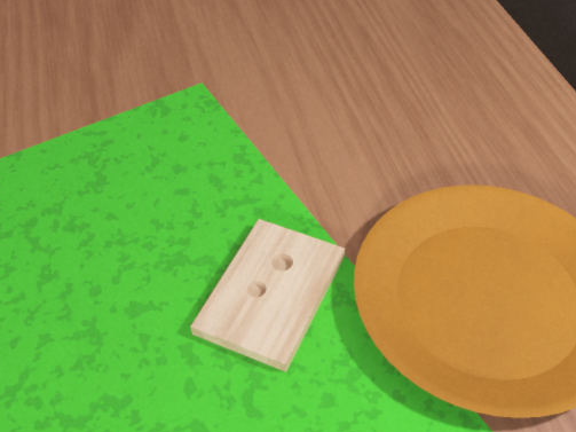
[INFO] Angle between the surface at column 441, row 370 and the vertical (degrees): 64°
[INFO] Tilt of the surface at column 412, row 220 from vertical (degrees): 64°
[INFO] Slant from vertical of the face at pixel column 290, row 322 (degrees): 90°
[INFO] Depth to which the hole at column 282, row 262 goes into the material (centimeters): 0.5 cm
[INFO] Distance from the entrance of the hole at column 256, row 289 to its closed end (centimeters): 0.4 cm
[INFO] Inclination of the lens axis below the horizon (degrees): 49°
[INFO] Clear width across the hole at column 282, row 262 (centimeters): 1.3 cm
